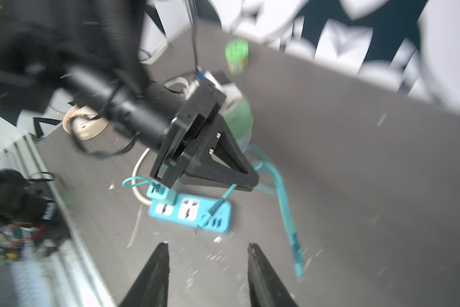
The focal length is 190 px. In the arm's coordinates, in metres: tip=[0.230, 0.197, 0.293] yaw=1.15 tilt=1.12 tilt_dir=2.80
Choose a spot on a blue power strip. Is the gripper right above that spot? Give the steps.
Blue power strip: pixel (185, 213)
Spot straight below the gripper: (244, 286)
Error right in the picture ~ -0.101 m
Error up in the picture ~ 0.104 m
Picture right, in the arm's axes = (cos(yaw), sin(yaw)) = (cos(1.15), sin(1.15)) = (0.408, 0.913)
Picture up, in the arm's axes = (-sin(yaw), cos(yaw)) = (-0.913, 0.408)
Move = error right * picture right + error up * picture up = -0.101 * (0.408, 0.913) + 0.104 * (-0.913, 0.408) = (-0.136, -0.050) m
New position = tip + move = (0.230, 0.197) + (-0.136, -0.050) = (0.094, 0.147) m
Distance to move = sqrt((-0.136)**2 + (-0.050)**2) = 0.145 m
Lined up (within 0.02 m)? 0.145 >= 0.02, so no
